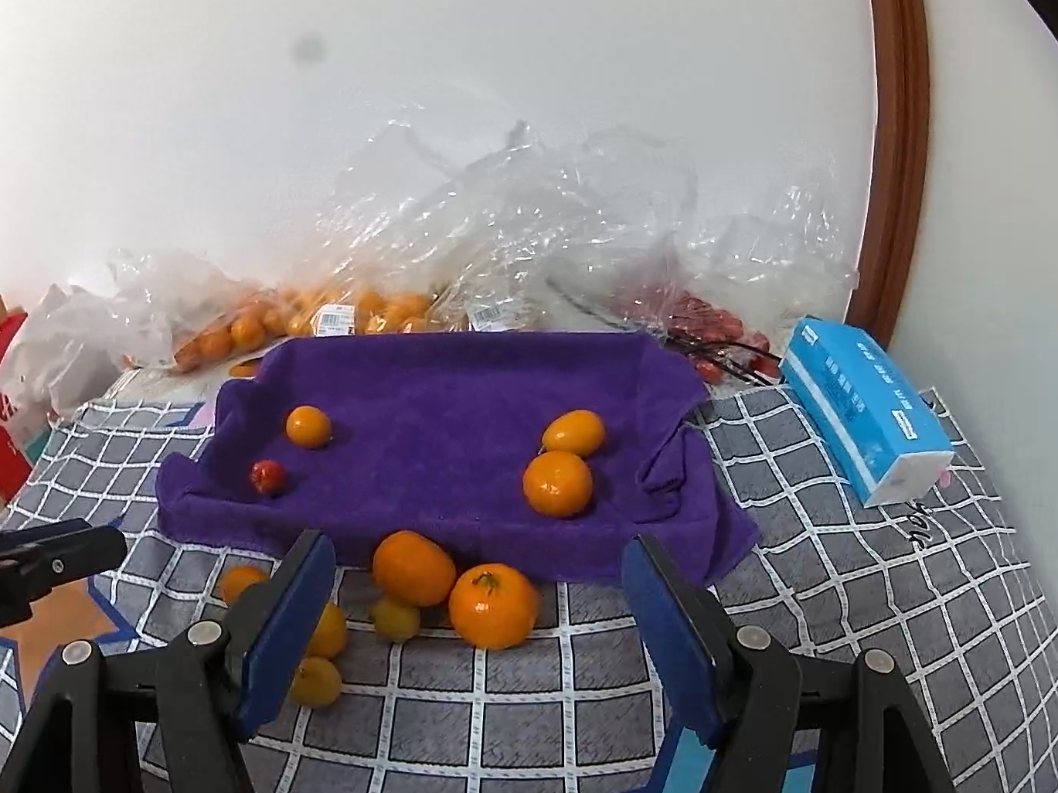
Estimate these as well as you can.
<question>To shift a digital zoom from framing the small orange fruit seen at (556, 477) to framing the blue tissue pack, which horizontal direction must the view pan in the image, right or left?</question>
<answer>right</answer>
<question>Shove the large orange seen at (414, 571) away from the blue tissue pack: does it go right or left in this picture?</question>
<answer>left</answer>
